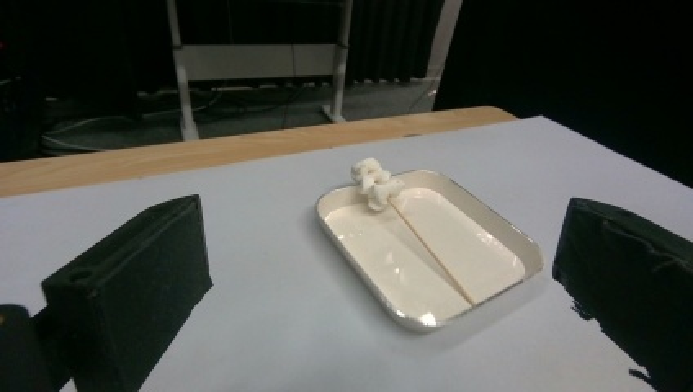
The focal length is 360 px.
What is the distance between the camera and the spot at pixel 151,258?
About 6.7 centimetres
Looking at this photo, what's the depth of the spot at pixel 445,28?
About 237.5 centimetres
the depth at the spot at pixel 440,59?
About 249.6 centimetres
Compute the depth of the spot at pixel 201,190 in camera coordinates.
About 33.0 centimetres
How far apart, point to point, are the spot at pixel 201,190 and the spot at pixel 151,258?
About 28.1 centimetres
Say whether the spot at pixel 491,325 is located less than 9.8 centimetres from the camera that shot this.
No
